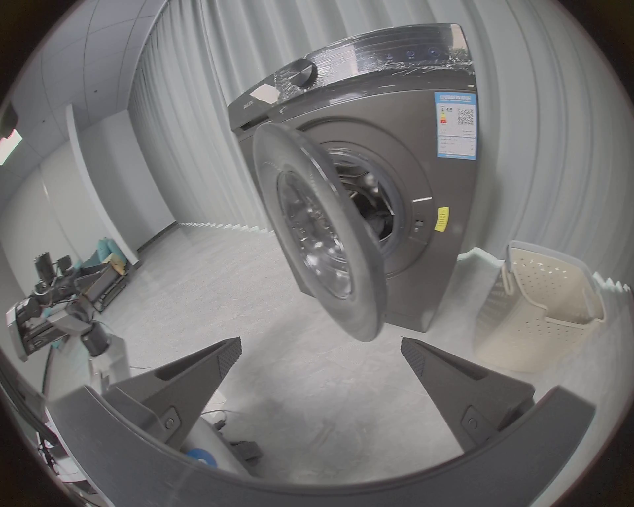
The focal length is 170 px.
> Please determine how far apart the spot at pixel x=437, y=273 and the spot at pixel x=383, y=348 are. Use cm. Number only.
36.0
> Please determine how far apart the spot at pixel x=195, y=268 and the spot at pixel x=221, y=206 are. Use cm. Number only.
75.4
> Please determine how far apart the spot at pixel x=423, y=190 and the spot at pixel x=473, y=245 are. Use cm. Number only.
79.8
